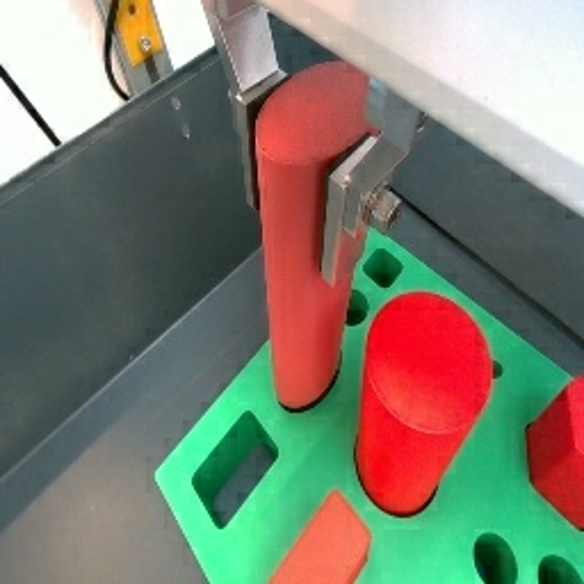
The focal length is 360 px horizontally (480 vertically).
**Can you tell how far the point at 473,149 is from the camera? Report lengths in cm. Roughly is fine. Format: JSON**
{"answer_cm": 34}

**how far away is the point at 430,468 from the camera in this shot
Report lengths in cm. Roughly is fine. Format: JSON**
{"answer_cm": 16}

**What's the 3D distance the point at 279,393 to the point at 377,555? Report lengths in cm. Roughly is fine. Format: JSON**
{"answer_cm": 9}

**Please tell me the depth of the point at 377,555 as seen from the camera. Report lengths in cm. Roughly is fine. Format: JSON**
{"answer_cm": 20}

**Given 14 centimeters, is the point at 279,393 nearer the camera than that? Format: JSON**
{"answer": false}

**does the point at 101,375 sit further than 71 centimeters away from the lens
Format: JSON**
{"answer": false}

